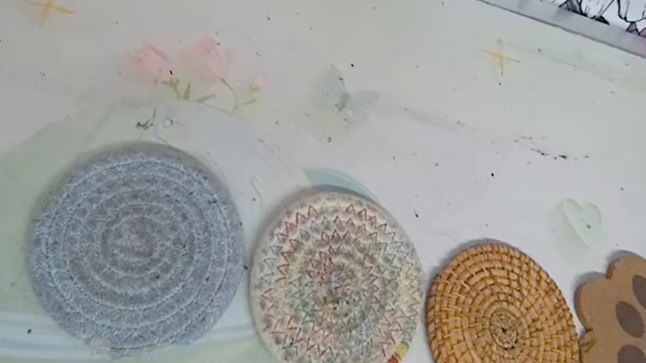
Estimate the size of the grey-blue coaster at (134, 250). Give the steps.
True size ≈ 10.6 cm
Edges: (113, 149), (156, 347)
Size in pixels = √((156 - 113)² + (347 - 149)²) = 203 px
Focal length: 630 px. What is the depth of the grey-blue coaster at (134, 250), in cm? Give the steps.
Depth = focal length · true size / size in pixels = 630 · 10.6 / 203 = 32.9 cm
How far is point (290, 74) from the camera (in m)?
0.433
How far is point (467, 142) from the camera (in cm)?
46.2
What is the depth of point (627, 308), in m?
0.435
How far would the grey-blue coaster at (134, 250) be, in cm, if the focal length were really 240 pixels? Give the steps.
Depth = focal length · true size / size in pixels = 240 · 10.6 / 203 = 12.5 cm
